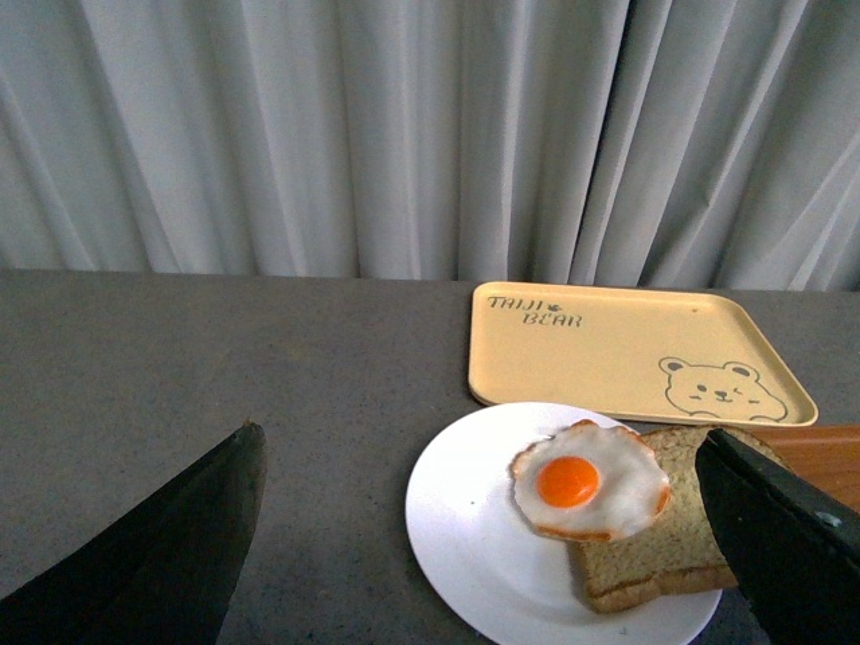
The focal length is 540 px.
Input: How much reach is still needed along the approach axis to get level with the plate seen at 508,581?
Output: 133 mm
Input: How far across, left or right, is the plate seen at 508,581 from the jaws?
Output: 41 mm to the right
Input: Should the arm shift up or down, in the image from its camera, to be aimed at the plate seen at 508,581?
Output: down
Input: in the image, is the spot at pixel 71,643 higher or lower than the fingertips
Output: lower
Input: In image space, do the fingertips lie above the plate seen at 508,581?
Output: yes
